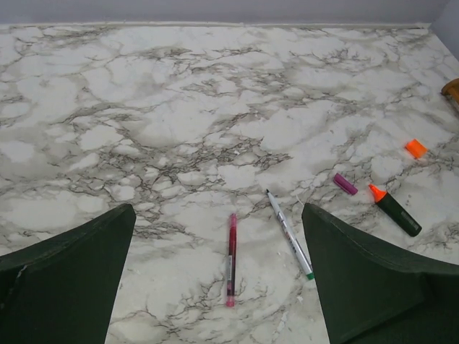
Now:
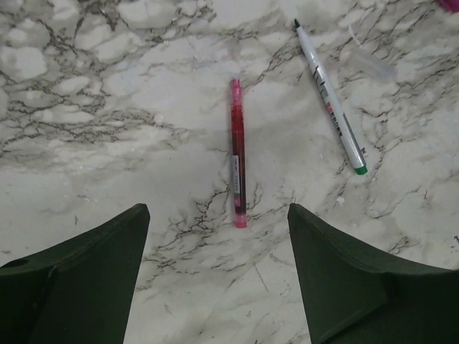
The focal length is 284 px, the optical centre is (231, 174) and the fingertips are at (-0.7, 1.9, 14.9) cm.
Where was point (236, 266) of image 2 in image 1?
[224, 341]
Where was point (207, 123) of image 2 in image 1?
[215, 236]
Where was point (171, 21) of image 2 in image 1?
[202, 183]
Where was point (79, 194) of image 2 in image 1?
[128, 268]
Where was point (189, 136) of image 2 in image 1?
[203, 242]
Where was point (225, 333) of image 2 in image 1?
out of view
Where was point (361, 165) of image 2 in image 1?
[310, 272]
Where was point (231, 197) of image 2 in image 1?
[225, 284]
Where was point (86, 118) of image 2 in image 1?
[146, 224]
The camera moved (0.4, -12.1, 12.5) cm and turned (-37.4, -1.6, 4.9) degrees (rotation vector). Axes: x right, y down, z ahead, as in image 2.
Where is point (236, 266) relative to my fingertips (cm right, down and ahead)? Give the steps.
Match in image 1: (224, 341)
Lens distortion: small
With the camera's turn undone = (224, 341) rotated by (37.4, 1.6, -4.9) degrees = (238, 139)
Disparity in y = 139 − 266 = -127 px
Pixels from centre = 139 − 174 = -35 px
Depth = (focal length × move down − pixels from centre × move ahead) / disparity = (284 × (-12.1) − (-35) × 12.5) / (-127) = (-3436.4 − (-437.5)) / (-127) = -2998.9 / (-127) = 23.6 cm
Right of the camera = (x − centre x) × depth / focal length = (236 − 231) × 23.6 / 284 = 0.4 cm
Down from the camera = (y − centre y) × depth / focal length = (266 − 174) × 23.6 / 284 = 7.6 cm
From the fingertips = (right, down, depth) − fingertips = (0.4, 7.6, 23.6) − (-0.7, 1.9, 14.9) = (1.1, 5.7, 8.7) cm
Between the fingers? no
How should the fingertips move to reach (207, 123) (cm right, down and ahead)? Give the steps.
Match in image 1: (215, 236)
Lens distortion: small
With the camera's turn undone = (215, 236) rotated by (37.4, 1.6, -4.9) degrees = (219, 42)
Disparity in y = 42 − 123 = -81 px
Pixels from centre = 42 − 174 = -132 px
Depth = (focal length × move down − pixels from centre × move ahead) / disparity = (284 × (-12.1) − (-132) × 12.5) / (-81) = (-3436.4 − (-1650)) / (-81) = -1786.4 / (-81) = 22.1 cm
Right of the camera = (x − centre x) × depth / focal length = (207 − 231) × 22.1 / 284 = -1.9 cm
Down from the camera = (y − centre y) × depth / focal length = (123 − 174) × 22.1 / 284 = -4.0 cm
From the fingertips = (right, down, depth) − fingertips = (-1.9, -4.0, 22.1) − (-0.7, 1.9, 14.9) = (-1.2, -5.9, 7.2) cm
Between the fingers? no
